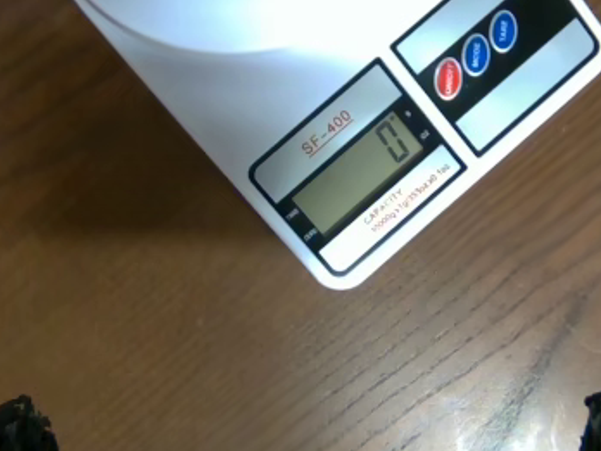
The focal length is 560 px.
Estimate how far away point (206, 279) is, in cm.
23.4
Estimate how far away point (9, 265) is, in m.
0.23
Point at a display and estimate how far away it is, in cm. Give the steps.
Location: (375, 158)
Edges: (307, 215), (408, 131)
Size in the image = sqrt((408 - 307)^2 + (215 - 131)^2) = 131 px
Physical size: about 5.1 cm
Depth = focal length * physical size / size in the image = 560 * 5.1 / 131 = 21.8 cm
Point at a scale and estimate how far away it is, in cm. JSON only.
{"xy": [360, 57], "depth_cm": 21.3}
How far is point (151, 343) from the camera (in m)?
0.23
